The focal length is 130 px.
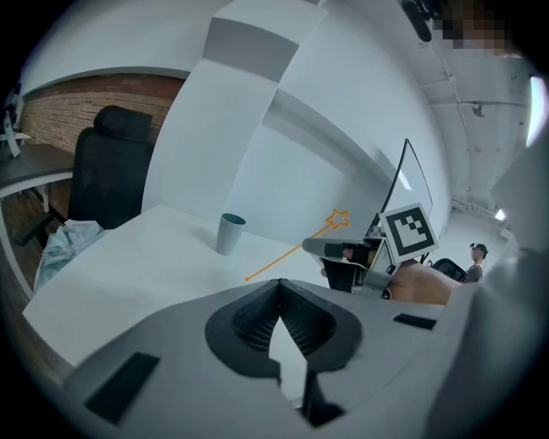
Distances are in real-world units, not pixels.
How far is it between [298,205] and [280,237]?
258 mm

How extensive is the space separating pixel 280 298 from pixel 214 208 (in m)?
0.55

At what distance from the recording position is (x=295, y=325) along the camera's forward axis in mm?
81

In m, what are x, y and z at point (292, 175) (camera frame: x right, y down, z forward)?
(0.100, -0.262, 0.774)

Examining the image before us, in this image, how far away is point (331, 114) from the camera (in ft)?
1.83

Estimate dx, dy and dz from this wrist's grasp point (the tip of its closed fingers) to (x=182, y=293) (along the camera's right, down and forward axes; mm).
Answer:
(-197, 101, 96)

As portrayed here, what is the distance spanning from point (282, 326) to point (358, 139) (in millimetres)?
953

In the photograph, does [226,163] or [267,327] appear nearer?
[267,327]

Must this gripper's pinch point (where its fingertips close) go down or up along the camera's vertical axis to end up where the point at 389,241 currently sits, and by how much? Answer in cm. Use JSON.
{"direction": "up", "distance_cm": 2.6}

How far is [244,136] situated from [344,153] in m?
0.71

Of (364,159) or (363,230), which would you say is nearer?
(364,159)

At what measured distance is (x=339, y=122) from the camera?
58.2 cm

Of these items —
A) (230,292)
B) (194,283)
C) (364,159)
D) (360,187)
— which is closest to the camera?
(230,292)

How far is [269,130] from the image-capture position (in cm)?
66.1

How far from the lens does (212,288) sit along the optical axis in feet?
0.84

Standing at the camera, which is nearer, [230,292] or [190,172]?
[230,292]

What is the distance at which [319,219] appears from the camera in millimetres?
919

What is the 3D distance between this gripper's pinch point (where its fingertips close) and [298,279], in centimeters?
37.1

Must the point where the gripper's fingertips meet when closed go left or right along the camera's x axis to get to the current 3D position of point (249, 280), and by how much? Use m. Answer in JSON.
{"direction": "left", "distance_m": 0.082}

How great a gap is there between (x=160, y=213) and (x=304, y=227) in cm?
82.8

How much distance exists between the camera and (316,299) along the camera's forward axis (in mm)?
69

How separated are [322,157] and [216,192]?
686mm

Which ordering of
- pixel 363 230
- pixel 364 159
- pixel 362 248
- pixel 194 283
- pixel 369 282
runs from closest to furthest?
pixel 369 282 → pixel 362 248 → pixel 194 283 → pixel 364 159 → pixel 363 230

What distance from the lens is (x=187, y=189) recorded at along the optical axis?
501 mm

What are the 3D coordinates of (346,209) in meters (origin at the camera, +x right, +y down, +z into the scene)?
(0.569, -0.064, 0.959)

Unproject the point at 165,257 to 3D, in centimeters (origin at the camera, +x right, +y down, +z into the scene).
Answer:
(-27.7, 10.1, 25.9)

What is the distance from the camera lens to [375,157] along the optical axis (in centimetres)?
70.6
